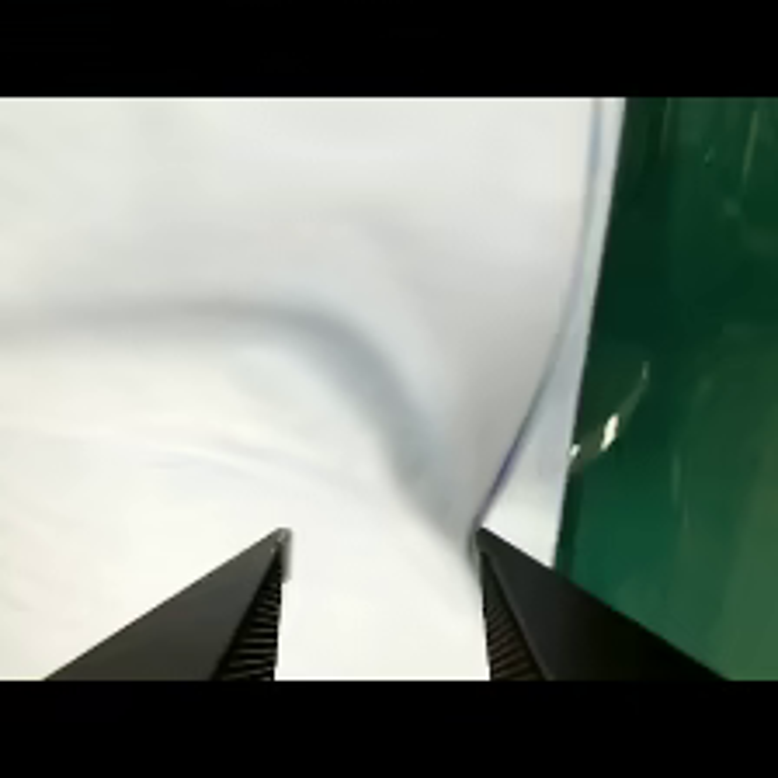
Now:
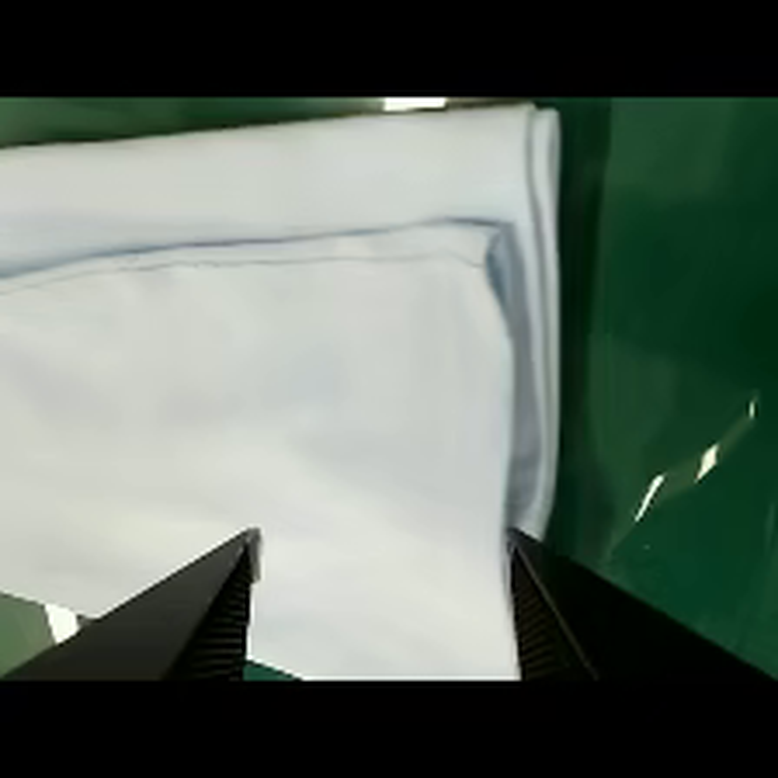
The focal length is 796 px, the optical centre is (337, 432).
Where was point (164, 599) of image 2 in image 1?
on the gripper
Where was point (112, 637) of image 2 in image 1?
on the gripper
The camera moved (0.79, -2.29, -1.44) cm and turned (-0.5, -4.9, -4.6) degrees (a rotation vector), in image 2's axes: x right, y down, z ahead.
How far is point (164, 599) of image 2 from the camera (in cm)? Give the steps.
Same point in image 1: it moves with the camera, so can't triangulate
Depth by eye ≈ 12.7 cm
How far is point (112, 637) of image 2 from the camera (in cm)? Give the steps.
Same point in image 1: it moves with the camera, so can't triangulate
Depth by eye ≈ 11.3 cm
